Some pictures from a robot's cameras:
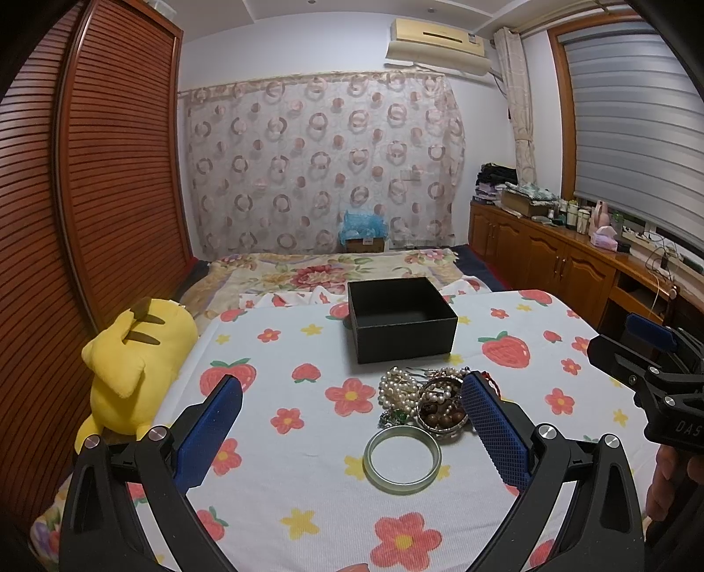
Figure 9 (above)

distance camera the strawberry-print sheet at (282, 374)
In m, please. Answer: Somewhere near 0.32 m.
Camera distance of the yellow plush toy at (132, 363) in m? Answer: The depth is 0.41 m.
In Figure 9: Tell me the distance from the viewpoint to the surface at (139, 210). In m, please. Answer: The depth is 0.76 m.
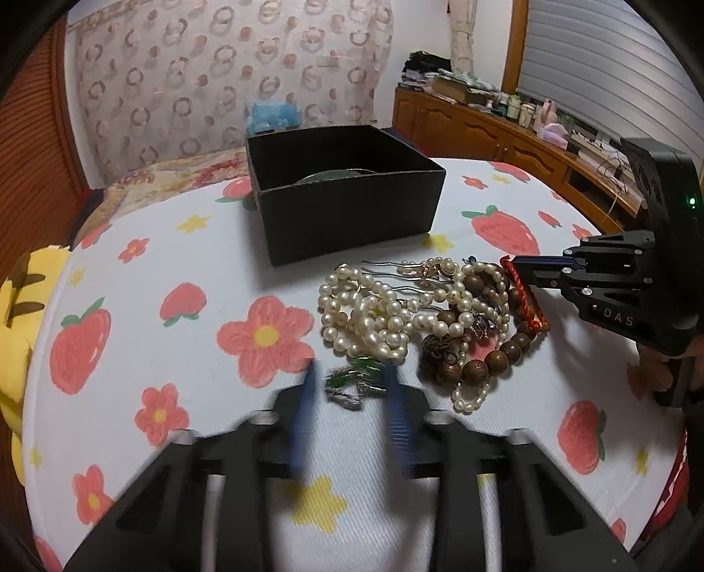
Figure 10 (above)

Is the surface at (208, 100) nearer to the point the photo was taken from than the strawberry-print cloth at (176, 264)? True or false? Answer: False
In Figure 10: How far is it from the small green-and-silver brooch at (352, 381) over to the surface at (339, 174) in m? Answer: Around 0.19 m, point to point.
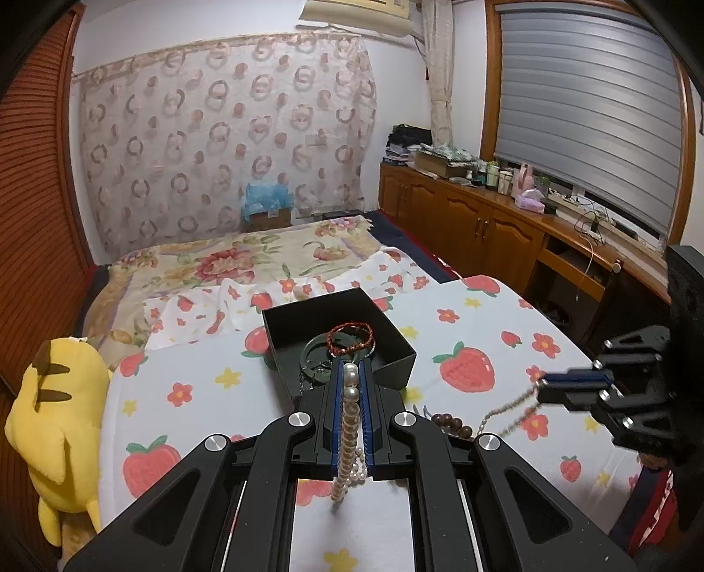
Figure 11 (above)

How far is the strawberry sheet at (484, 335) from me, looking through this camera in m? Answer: 0.36 m, roughly.
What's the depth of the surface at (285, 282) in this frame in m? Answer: Somewhere near 0.89 m.
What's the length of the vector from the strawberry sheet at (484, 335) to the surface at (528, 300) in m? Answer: Looks like 1.21 m.
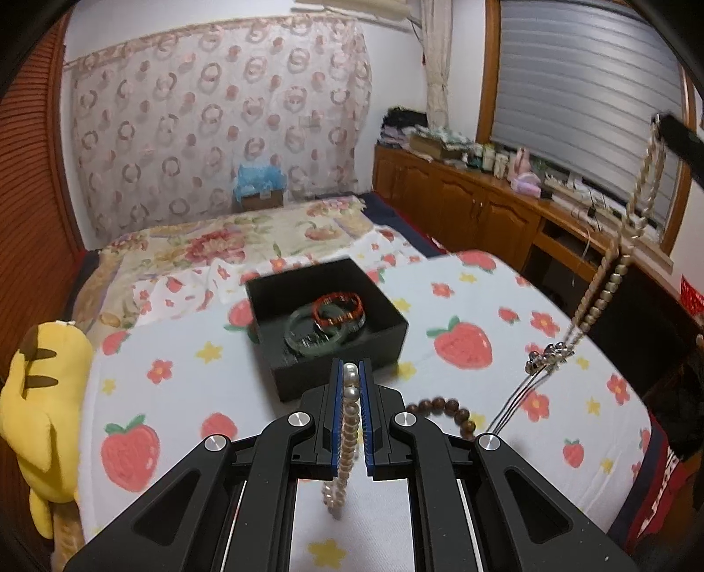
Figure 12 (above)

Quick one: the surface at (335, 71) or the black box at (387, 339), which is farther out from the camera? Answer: The surface at (335, 71) is deeper.
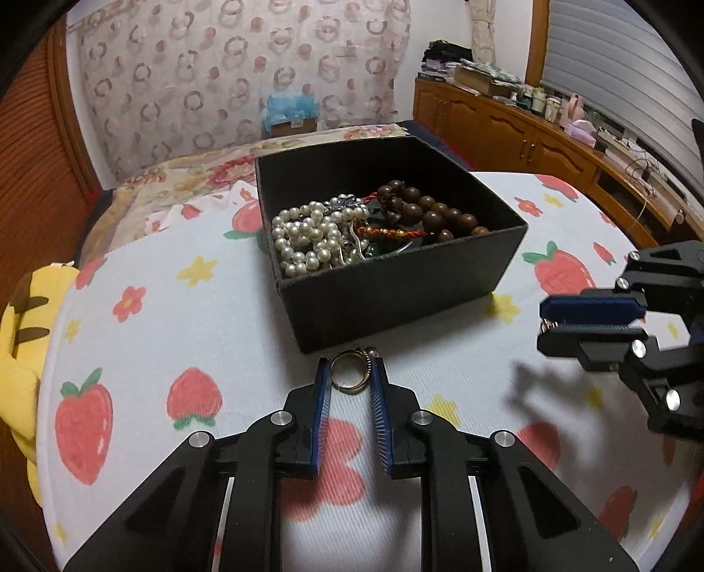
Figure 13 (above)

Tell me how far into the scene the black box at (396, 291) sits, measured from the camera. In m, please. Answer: The camera is 0.12 m from the black box at (396, 291).
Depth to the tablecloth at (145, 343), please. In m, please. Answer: Estimated at 0.14 m.
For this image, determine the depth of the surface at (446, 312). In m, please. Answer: 0.15 m, roughly.
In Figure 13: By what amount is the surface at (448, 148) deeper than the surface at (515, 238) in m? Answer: 0.87 m.
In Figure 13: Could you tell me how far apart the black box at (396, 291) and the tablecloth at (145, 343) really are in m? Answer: I get 0.16 m.
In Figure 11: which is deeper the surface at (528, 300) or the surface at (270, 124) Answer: The surface at (270, 124).
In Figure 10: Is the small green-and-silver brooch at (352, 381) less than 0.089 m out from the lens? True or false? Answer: False
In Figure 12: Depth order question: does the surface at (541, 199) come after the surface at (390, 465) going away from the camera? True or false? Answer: True
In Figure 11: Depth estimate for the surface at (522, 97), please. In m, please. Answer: Looks like 1.18 m.
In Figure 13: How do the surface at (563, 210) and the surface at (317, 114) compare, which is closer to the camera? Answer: The surface at (563, 210), by the look of it.
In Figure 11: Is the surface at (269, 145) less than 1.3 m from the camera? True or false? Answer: False
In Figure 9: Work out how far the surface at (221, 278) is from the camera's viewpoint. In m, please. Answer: It's about 1.17 m away.
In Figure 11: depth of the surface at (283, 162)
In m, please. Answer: It's 1.82 m away.
